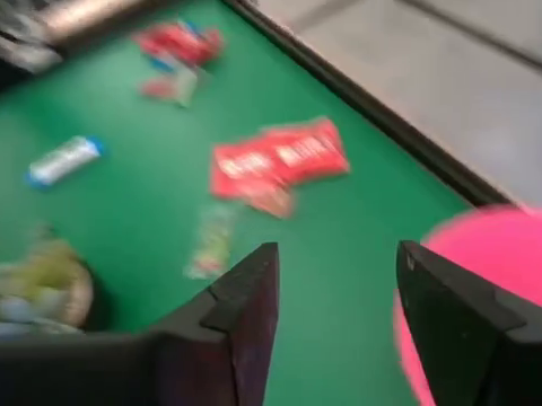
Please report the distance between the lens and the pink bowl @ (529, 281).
About 0.223 metres

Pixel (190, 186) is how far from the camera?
About 0.430 metres

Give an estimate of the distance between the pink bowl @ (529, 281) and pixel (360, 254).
About 0.143 metres

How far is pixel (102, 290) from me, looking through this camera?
About 0.384 metres

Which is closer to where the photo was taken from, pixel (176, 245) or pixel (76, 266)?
Pixel (76, 266)

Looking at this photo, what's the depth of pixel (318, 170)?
About 0.394 metres

